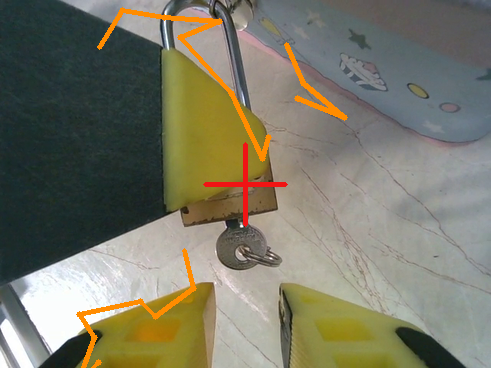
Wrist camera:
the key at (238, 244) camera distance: 0.09 m
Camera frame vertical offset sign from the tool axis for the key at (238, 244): up
